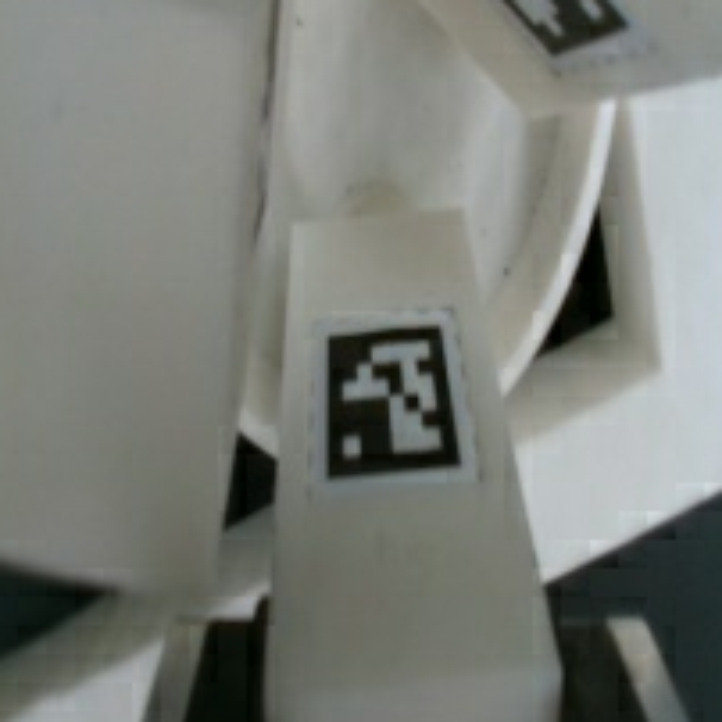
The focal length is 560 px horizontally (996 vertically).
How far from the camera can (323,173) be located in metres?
0.138

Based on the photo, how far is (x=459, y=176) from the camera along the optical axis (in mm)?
134

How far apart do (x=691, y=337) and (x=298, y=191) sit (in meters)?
0.090

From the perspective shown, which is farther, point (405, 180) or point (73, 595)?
point (73, 595)

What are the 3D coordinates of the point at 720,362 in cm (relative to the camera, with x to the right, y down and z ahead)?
(7.7, 0.0, 12.1)

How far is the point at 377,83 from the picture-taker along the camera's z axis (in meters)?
0.134

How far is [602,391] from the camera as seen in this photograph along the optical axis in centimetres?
12.6

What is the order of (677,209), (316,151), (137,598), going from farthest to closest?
(137,598) → (316,151) → (677,209)

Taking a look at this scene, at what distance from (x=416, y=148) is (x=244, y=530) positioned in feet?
0.248

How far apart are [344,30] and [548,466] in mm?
73

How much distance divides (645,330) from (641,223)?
0.015 meters

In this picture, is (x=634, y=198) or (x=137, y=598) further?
(x=137, y=598)

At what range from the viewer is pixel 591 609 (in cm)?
16.2

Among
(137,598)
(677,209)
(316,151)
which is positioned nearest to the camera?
(677,209)

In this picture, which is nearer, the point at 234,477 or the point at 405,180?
the point at 405,180

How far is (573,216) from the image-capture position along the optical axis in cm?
11.5

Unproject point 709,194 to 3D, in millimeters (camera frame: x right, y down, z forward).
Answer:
(72, -19, 116)

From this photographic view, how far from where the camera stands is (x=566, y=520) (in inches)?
5.01

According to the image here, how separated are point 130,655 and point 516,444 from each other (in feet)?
0.321

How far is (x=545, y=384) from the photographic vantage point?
13.8 centimetres

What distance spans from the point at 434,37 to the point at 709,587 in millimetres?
116

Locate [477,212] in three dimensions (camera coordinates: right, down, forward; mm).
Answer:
(27, -20, 133)

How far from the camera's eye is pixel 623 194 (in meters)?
0.122
